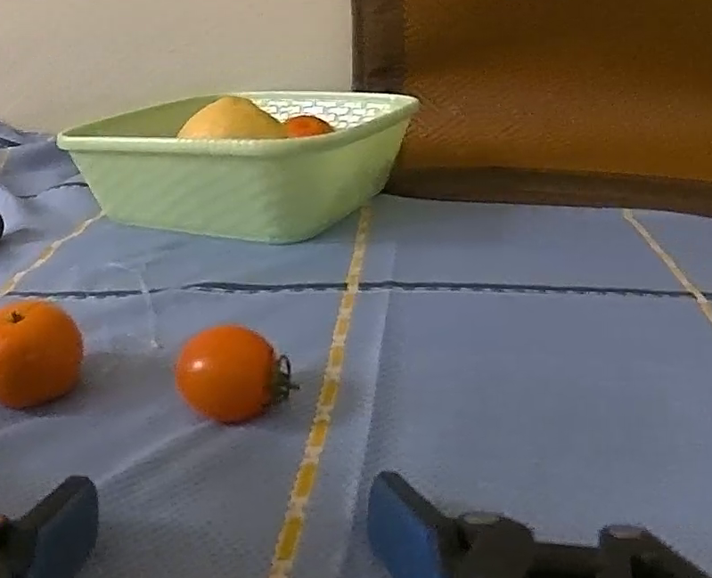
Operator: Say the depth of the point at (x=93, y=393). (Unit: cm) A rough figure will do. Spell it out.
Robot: Twenty centimetres
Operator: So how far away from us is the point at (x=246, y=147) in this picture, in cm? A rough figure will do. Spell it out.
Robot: Twenty-eight centimetres
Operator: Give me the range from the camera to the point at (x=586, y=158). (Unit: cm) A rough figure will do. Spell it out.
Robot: Forty-five centimetres
